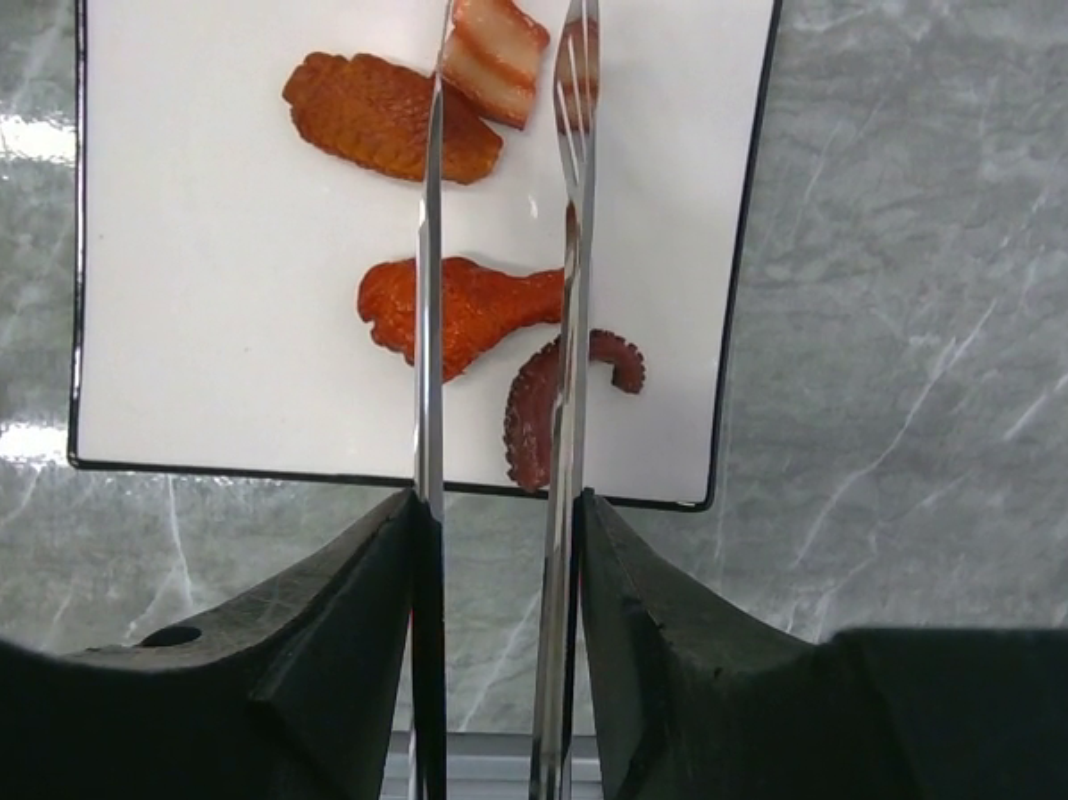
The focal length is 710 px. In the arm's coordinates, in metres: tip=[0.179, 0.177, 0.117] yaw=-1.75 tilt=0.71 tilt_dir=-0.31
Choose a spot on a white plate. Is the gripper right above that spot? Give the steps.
White plate: pixel (227, 358)
Spot straight below the gripper: (477, 431)
Gap right in the picture ≈ -0.081 m
Gap up in the picture ≈ 0.026 m
Picture right, in the arm's axes = (cos(yaw), sin(yaw)) = (cos(-1.75), sin(-1.75)) = (-0.178, -0.984)
Picture up, in the arm's axes = (-sin(yaw), cos(yaw)) = (0.984, -0.178)
Move = gap right * picture right + gap up * picture up = -0.081 * (-0.178, -0.984) + 0.026 * (0.984, -0.178) = (0.040, 0.075) m
New position = tip + move = (0.179, 0.177) + (0.040, 0.075) = (0.219, 0.252) m
Distance to move = sqrt(0.040^2 + 0.075^2) = 0.085 m
Lined up (within 0.02 m)? 0.085 >= 0.02, so no
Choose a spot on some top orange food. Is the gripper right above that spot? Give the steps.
Top orange food: pixel (361, 108)
Spot straight below the gripper: (477, 431)
Gap right in the picture ≈ -0.035 m
Gap up in the picture ≈ 0.102 m
Picture right, in the arm's axes = (cos(yaw), sin(yaw)) = (cos(-1.75), sin(-1.75)) = (-0.178, -0.984)
Picture up, in the arm's axes = (-sin(yaw), cos(yaw)) = (0.984, -0.178)
Move = gap right * picture right + gap up * picture up = -0.035 * (-0.178, -0.984) + 0.102 * (0.984, -0.178) = (0.107, 0.016) m
New position = tip + move = (0.179, 0.177) + (0.107, 0.016) = (0.286, 0.193) m
Distance to move = sqrt(0.107^2 + 0.016^2) = 0.108 m
Lined up (within 0.02 m)? 0.108 >= 0.02, so no
